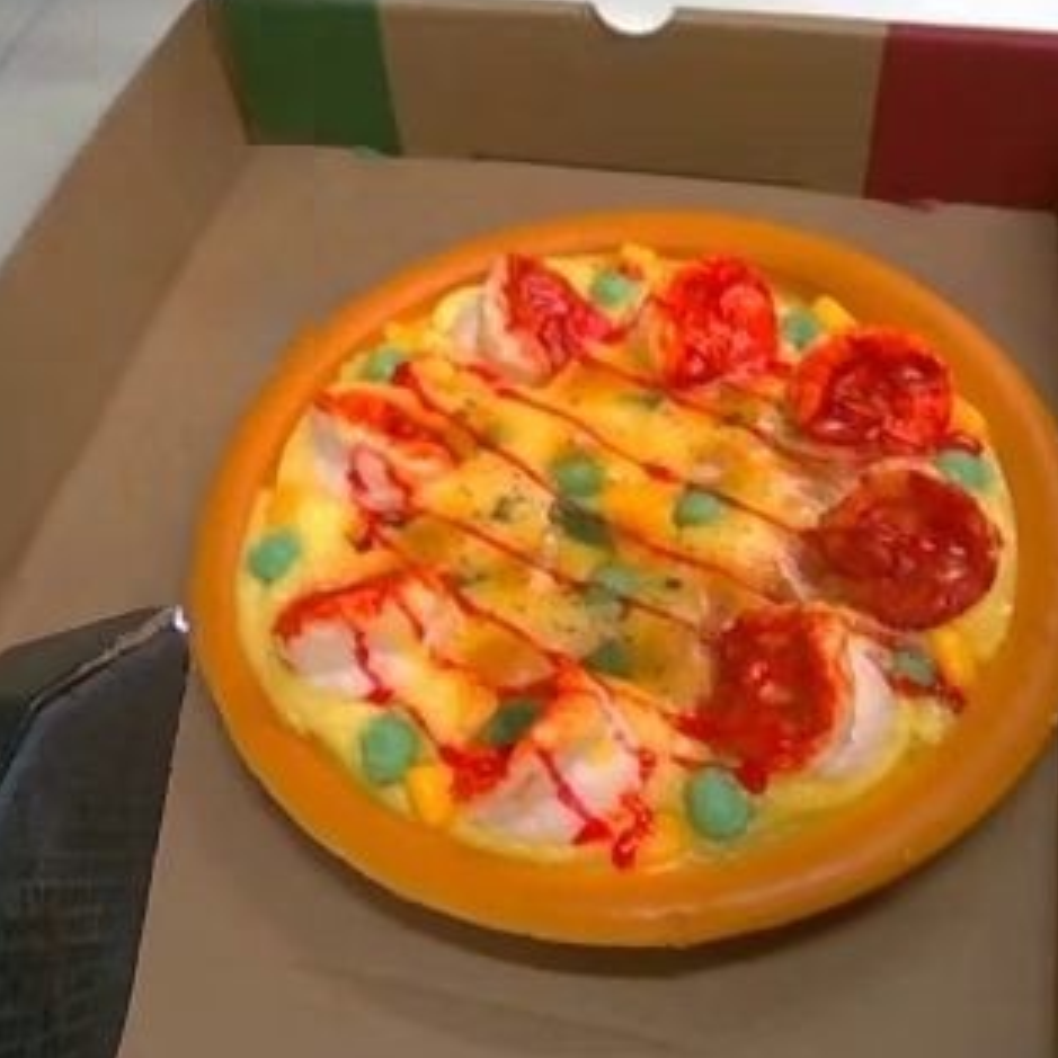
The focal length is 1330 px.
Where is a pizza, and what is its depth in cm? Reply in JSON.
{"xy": [623, 572], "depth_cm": 24.4}
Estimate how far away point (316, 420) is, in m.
0.269
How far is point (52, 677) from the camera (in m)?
0.080
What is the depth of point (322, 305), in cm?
32.0
